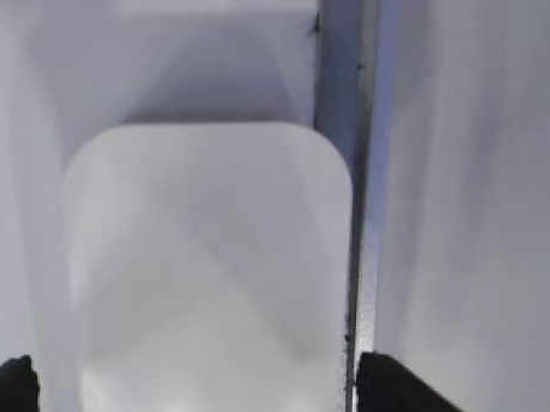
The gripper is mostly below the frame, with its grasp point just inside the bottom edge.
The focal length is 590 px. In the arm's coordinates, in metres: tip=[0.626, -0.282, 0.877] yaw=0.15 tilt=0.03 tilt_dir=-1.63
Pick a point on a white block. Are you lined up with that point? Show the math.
White block: pixel (205, 353)
Going straight down, the gripper lands at: (195, 361)
Offset right in the image ≈ 0.002 m
Offset up in the image ≈ 0.002 m
Image right, in the arm's axes = (cos(yaw), sin(yaw)) = (cos(0.15), sin(0.15)) = (0.989, 0.149)
Image up, in the arm's axes = (-sin(yaw), cos(yaw)) = (-0.149, 0.989)
Move = offset right · image right + offset up · image up = 0.002 · (0.989, 0.149) + 0.002 · (-0.149, 0.989) = (0.002, 0.002) m
Target = tip + move = (0.626, -0.282) + (0.002, 0.002) = (0.628, -0.280) m
Length of the move = √(0.002² + 0.002²) = 0.003 m
Lined up (within 0.02 m)? 0.003 < 0.02, so yes
